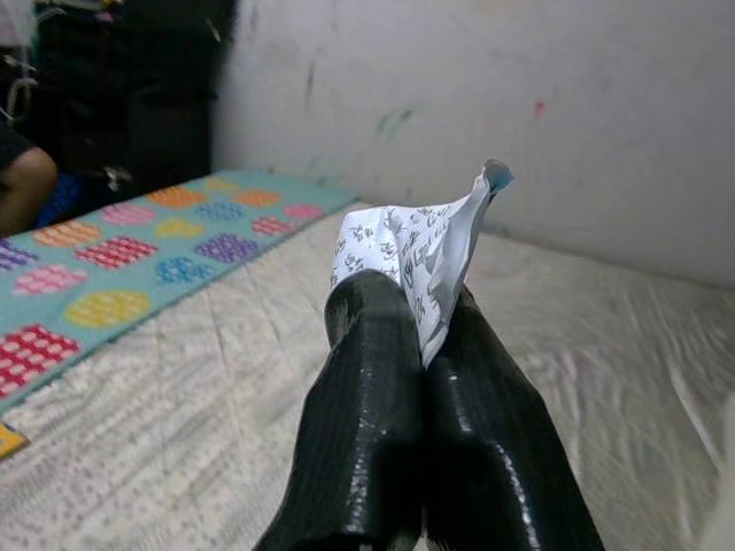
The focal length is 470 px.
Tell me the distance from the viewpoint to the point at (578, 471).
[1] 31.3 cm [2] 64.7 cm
[2]
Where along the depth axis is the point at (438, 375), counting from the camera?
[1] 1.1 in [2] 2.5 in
[2]
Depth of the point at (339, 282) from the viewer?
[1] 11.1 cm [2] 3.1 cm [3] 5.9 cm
[1]
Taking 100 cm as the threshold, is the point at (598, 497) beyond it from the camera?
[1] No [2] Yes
[1]
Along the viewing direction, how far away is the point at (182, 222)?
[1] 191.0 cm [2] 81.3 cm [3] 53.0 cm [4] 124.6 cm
[4]
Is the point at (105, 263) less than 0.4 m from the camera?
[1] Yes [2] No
[2]
